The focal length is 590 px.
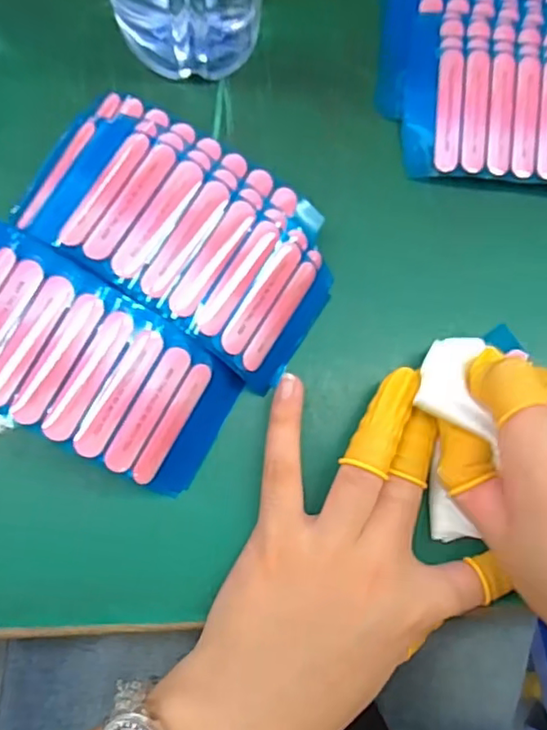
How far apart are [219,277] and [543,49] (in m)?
0.183

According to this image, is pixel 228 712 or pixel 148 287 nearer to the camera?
pixel 228 712

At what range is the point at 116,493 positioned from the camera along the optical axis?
0.809 ft

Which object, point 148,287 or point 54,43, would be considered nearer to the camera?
point 148,287

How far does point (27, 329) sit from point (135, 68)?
0.134 metres

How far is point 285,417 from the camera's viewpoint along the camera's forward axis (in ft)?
0.780

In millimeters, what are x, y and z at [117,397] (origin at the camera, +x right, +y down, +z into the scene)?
(-56, 13, 222)

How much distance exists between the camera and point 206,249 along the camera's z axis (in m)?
0.235

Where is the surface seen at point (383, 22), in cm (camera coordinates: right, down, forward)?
(5.1, -15.4, 29.5)

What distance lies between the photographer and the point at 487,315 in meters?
0.275

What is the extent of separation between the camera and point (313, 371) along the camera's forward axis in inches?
10.31

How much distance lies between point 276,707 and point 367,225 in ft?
0.670

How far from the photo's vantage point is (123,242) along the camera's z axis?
230 mm

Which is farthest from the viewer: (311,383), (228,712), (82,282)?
(311,383)

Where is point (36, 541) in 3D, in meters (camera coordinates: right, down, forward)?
(-0.097, 0.073, 0.244)

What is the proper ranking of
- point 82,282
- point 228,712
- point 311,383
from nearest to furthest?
point 228,712, point 82,282, point 311,383

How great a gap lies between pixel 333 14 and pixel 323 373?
0.167m

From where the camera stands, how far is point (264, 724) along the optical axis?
0.194 metres

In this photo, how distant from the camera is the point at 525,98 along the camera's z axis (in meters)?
0.278

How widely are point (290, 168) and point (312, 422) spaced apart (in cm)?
11.4

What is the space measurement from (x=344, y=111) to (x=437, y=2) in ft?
0.202

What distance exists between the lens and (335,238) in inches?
10.84

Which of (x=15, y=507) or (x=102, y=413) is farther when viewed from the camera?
(x=15, y=507)
